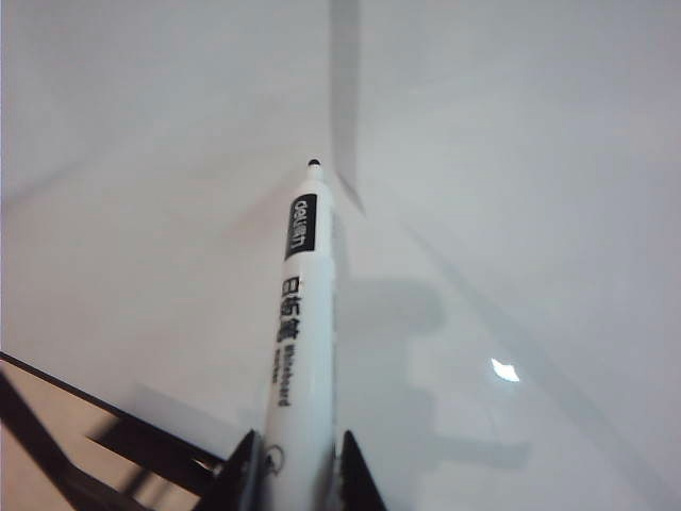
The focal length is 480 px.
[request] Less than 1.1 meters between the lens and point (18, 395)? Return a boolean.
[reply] true
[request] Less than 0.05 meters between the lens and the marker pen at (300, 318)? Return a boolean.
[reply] false
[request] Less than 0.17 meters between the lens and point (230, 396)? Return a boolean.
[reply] false
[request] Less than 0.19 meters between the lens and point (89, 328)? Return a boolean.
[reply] false
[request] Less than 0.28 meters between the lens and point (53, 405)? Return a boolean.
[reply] false
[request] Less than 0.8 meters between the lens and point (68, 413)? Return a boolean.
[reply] true
